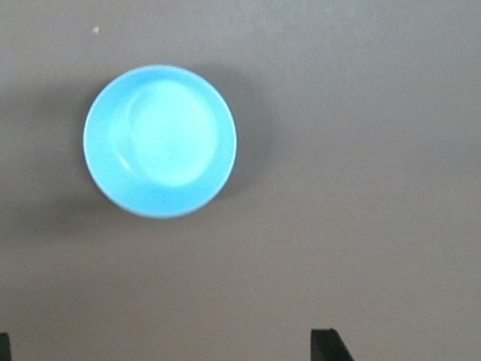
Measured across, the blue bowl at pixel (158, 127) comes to 12.4 cm.
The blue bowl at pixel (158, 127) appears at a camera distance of 44.5 cm.
